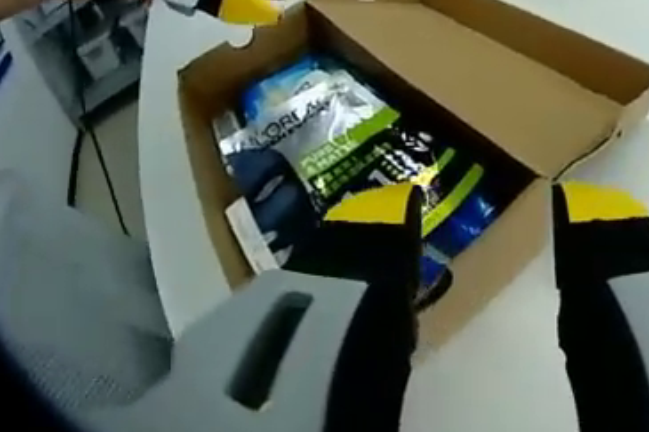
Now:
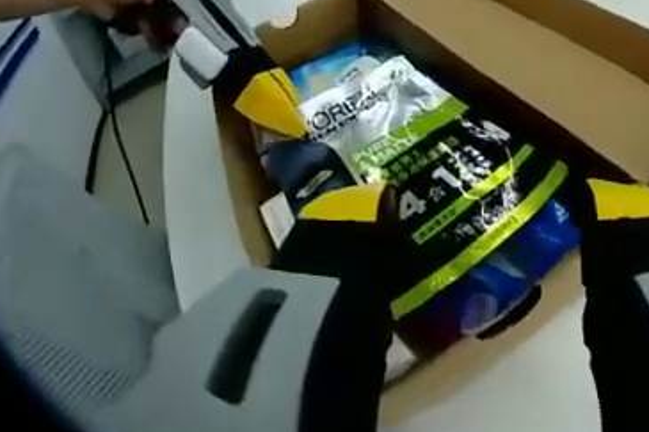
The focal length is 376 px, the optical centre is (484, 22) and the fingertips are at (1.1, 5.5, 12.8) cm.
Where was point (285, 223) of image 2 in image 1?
[248, 225]
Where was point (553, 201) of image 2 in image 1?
[474, 197]
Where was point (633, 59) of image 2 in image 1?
[564, 61]
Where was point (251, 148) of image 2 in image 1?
[217, 157]
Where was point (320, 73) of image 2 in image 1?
[278, 87]
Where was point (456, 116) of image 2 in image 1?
[388, 124]
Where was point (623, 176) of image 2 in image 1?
[529, 172]
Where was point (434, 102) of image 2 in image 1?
[371, 111]
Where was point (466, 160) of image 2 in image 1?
[397, 163]
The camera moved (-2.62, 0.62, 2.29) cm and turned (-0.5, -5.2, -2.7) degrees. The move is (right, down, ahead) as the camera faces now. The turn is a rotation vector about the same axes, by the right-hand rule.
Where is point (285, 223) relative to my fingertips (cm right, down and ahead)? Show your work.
Same point in image 1: (248, 225)
Lens distortion: too large to triangulate
Depth by eye ≈ 15.3 cm
Right of the camera ≈ -10.2 cm
Down from the camera ≈ 10.3 cm
Offset = (right, down, depth) - fingertips = (-10.2, 10.3, 15.3) - (1.1, 5.5, 12.8) = (-11.3, 4.8, 2.5) cm
Between the fingers? no
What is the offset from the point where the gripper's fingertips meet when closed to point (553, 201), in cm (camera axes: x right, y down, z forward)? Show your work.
Same point in image 1: (474, 197)
Lens distortion: too large to triangulate
Depth by eye ≈ 15.7 cm
Right of the camera ≈ 3.2 cm
Down from the camera ≈ 8.3 cm
Offset = (right, down, depth) - fingertips = (3.2, 8.3, 15.7) - (1.1, 5.5, 12.8) = (2.1, 2.8, 2.9) cm
Between the fingers? no
